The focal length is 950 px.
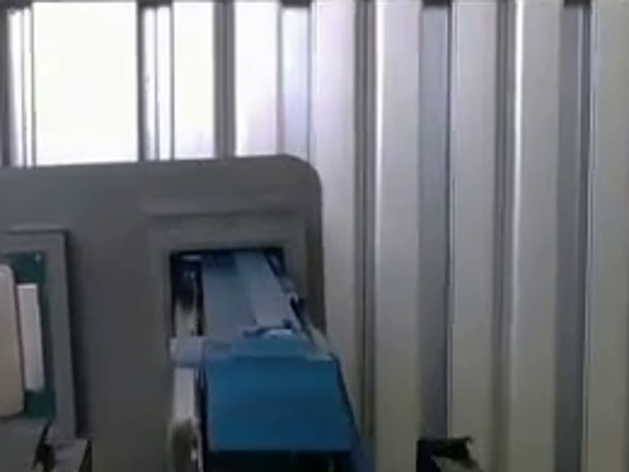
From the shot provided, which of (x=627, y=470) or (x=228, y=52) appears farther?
(x=627, y=470)

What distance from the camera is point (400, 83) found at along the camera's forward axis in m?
0.273

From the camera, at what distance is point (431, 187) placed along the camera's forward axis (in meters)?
0.279

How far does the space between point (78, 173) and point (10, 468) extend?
85 mm

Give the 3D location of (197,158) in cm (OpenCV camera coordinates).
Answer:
(-3.3, -2.2, 26.3)

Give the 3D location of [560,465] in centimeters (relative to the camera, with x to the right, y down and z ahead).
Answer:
(7.1, 6.7, 29.3)

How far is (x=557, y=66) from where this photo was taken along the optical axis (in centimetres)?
27.9

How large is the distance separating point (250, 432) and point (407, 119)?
0.545ft

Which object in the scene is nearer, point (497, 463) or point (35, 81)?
point (35, 81)

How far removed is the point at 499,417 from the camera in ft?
0.951

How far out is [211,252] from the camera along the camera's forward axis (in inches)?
9.20

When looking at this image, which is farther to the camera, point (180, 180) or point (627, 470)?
point (627, 470)

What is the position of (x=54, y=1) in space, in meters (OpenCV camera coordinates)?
(-0.073, -0.066, 0.256)

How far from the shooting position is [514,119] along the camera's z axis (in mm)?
279

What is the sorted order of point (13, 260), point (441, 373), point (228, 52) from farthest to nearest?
point (441, 373), point (228, 52), point (13, 260)

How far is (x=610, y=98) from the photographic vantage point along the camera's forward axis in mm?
282

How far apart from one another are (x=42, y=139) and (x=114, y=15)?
0.040 m

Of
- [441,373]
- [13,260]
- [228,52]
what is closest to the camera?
[13,260]

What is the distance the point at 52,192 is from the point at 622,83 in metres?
0.165

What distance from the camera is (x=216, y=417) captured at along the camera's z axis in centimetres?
12.4

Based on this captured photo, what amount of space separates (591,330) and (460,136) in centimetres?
6.8

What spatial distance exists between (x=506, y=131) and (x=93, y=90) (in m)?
0.119

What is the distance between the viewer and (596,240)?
0.940 ft
